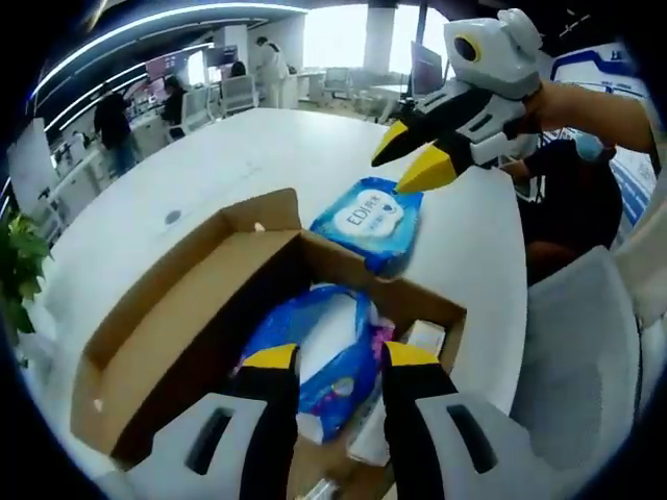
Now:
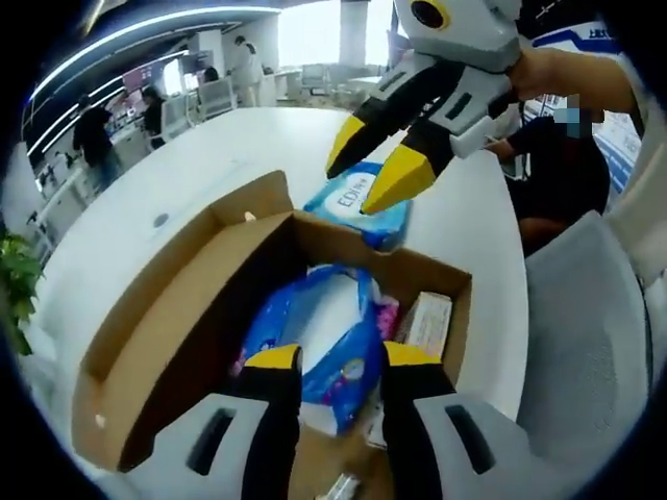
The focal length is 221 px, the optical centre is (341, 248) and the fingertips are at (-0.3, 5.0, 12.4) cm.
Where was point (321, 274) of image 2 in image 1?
[323, 293]
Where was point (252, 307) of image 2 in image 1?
[255, 319]
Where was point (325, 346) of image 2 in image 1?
[319, 363]
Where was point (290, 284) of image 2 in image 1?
[292, 300]
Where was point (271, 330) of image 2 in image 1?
[270, 343]
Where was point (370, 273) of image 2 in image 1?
[370, 296]
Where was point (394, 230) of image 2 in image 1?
[400, 252]
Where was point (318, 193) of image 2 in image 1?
[329, 207]
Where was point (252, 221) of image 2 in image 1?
[262, 232]
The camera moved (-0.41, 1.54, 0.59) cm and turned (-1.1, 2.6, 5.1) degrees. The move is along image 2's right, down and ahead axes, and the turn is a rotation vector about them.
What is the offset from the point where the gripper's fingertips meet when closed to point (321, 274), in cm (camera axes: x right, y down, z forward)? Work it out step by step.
Match in image 1: (323, 293)
Lens distortion: small
Without the rotation = (323, 293) rotated by (1.1, -2.6, -5.1) degrees = (317, 291)
Shift in y = 291 − 274 = 17 px
Pixels from centre = 291 − 248 = 43 px
Depth = (focal length × move down − pixels from centre × move ahead) ÷ shift = (221 × 1.54 − 43 × 0.59) ÷ 17 = (340.34 − 25.37) ÷ 17 = 314.97 ÷ 17 = 18.5 cm
Right of the camera = (x − centre x) × depth ÷ focal length = (321 − 341) × 18.5 ÷ 221 = -1.7 cm
Down from the camera = (y − centre y) × depth ÷ focal length = (274 − 248) × 18.5 ÷ 221 = 2.2 cm
From the fingertips = (right, down, depth) − fingertips = (-1.7, 2.2, 18.5) − (-0.3, 5.0, 12.4) = (-1.4, -2.8, 6.1) cm
Between the fingers? no
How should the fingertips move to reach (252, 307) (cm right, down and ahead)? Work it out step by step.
Match in image 1: (255, 319)
Lens distortion: too large to triangulate
Estimated depth ≈ 15.9 cm
Right of the camera ≈ -7.0 cm
Down from the camera ≈ 4.7 cm
From the fingertips = (right, down, depth) − fingertips = (-7.0, 4.7, 15.9) − (-0.3, 5.0, 12.4) = (-6.7, -0.3, 3.5) cm
Between the fingers? no
